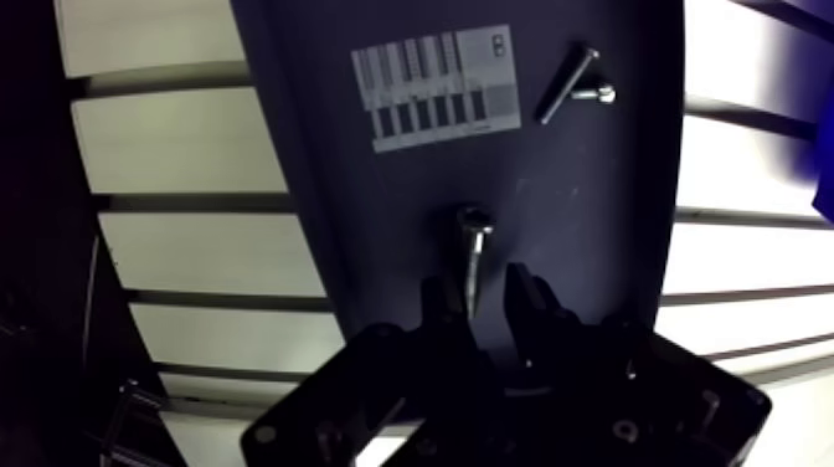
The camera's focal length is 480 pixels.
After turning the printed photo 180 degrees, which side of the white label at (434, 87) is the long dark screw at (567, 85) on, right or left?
Left.
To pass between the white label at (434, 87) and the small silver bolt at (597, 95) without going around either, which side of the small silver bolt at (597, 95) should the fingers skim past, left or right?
Left.
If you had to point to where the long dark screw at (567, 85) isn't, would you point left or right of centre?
Left.
